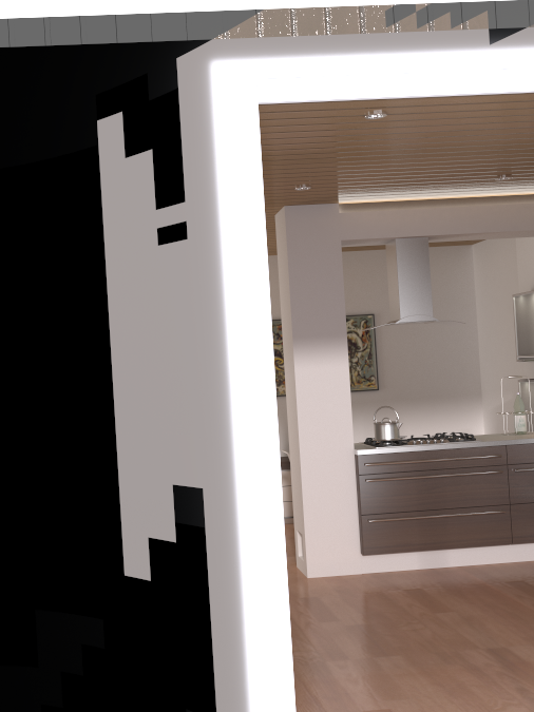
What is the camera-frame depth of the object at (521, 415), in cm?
719.8
